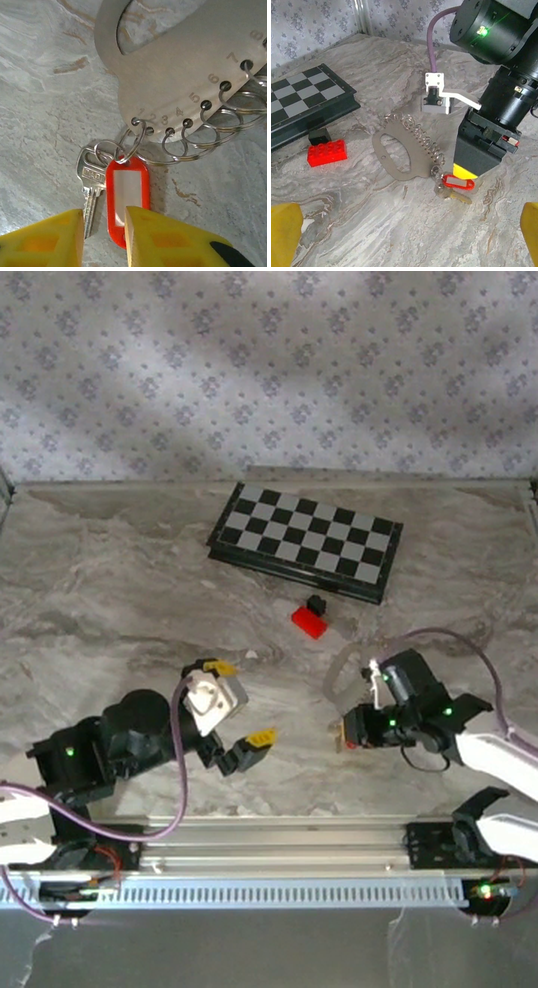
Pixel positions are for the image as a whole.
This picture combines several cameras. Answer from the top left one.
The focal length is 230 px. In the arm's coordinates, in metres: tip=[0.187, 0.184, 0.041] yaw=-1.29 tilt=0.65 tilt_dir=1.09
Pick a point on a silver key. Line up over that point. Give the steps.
Silver key: at (91, 179)
Going straight down, the gripper lands at: (128, 201)
Gap right in the image ≈ -0.022 m
Gap up in the image ≈ 0.010 m
Image right, in the arm's axes = (cos(yaw), sin(yaw)) = (cos(-1.29), sin(-1.29)) = (0.277, -0.961)
Image up, in the arm's axes = (-sin(yaw), cos(yaw)) = (0.961, 0.277)
Move = gap right × image right + gap up × image up = -0.022 × (0.277, -0.961) + 0.010 × (0.961, 0.277) = (0.004, 0.024) m
New position = tip + move = (0.187, 0.184) + (0.004, 0.024) = (0.191, 0.208) m
Length of the move = √(0.004² + 0.024²) = 0.024 m
Lined up before the move (within 0.02 m)? 0.024 ≥ 0.02, so no
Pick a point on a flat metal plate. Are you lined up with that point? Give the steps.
Flat metal plate: at (188, 57)
Going straight down, the gripper lands at: (128, 201)
Gap right in the image ≈ 0.031 m
Gap up in the image ≈ 0.068 m
Image right, in the arm's axes = (cos(yaw), sin(yaw)) = (cos(-1.29), sin(-1.29)) = (0.277, -0.961)
Image up, in the arm's axes = (-sin(yaw), cos(yaw)) = (0.961, 0.277)
Move = gap right × image right + gap up × image up = 0.031 × (0.277, -0.961) + 0.068 × (0.961, 0.277) = (0.074, -0.011) m
New position = tip + move = (0.187, 0.184) + (0.074, -0.011) = (0.261, 0.173) m
Length of the move = √(0.074² + (-0.011)²) = 0.075 m
Lined up (within 0.02 m)? 0.075 ≥ 0.02, so no
